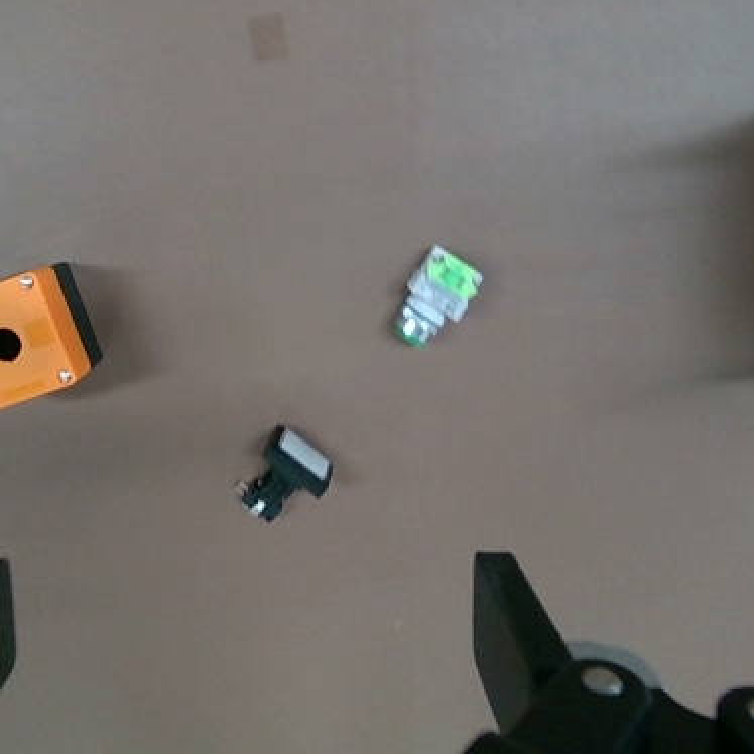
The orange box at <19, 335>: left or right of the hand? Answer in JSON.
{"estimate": "left"}
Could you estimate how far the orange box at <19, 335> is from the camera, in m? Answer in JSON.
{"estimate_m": 0.493}
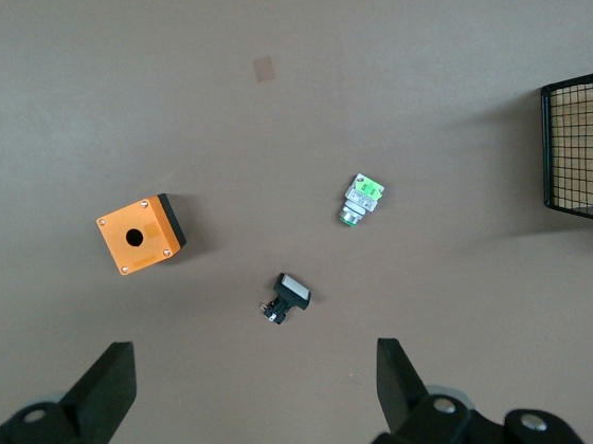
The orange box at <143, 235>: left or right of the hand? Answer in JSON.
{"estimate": "left"}
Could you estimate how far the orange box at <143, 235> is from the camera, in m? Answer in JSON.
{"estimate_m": 0.491}
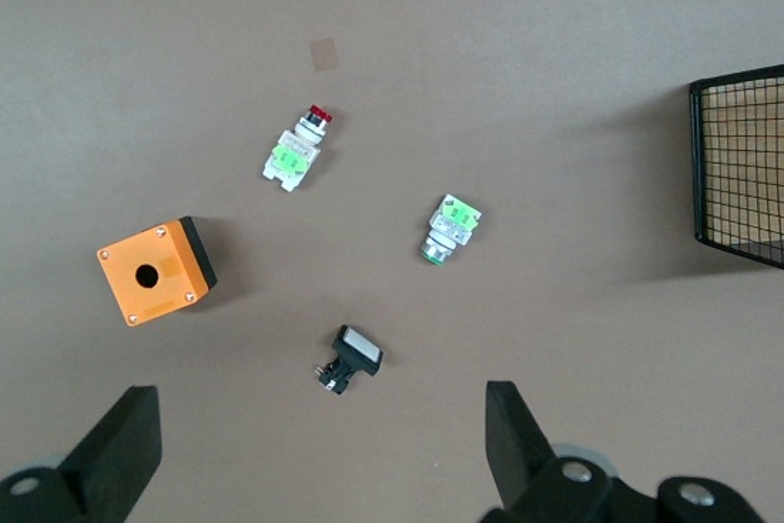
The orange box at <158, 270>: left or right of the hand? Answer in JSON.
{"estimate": "left"}
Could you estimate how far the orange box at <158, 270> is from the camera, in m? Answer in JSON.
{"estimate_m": 0.495}
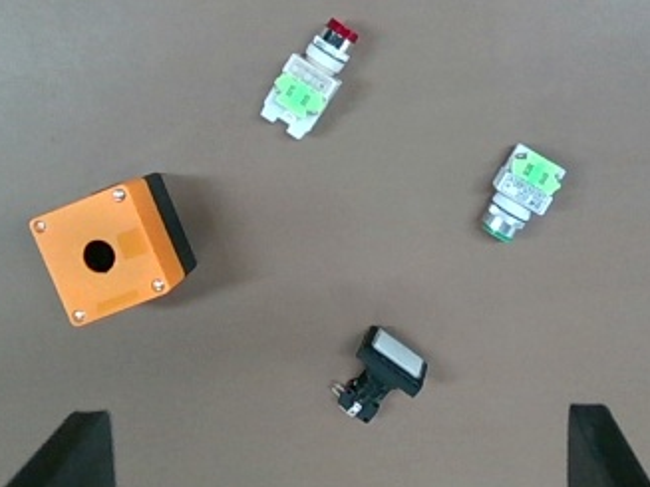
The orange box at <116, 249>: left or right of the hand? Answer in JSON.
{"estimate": "left"}
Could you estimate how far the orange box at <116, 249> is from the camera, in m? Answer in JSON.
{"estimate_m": 0.495}
